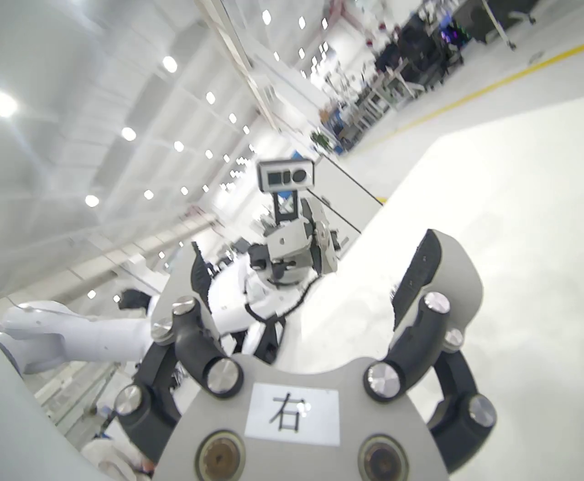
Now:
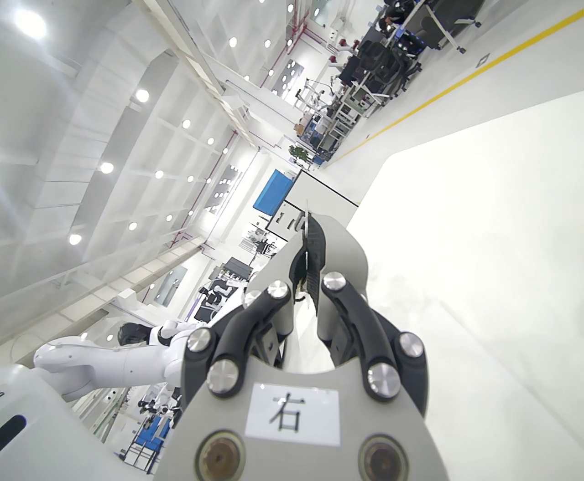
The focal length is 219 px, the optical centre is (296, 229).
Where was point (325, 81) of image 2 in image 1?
[357, 67]
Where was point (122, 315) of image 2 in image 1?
[129, 279]
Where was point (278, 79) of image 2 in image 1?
[308, 61]
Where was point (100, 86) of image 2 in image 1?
[127, 49]
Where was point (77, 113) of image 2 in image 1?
[102, 75]
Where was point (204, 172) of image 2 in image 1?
[223, 150]
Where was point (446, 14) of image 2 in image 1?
[500, 6]
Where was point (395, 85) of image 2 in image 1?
[433, 77]
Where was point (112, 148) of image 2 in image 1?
[135, 115]
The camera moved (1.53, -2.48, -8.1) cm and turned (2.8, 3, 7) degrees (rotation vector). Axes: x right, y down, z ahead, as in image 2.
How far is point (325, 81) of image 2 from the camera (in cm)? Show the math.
Match in image 1: (357, 67)
Lens distortion: small
With the camera's turn undone = (357, 67) rotated by (-2.8, -3, -7) degrees = (324, 79)
Parallax in y = 79 - 81 = -2 px, too small to triangulate
Depth by eye ≈ 601.7 cm
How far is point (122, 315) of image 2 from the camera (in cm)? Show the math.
Match in image 1: (129, 279)
Lens distortion: too large to triangulate
Depth by eye ≈ 455.2 cm
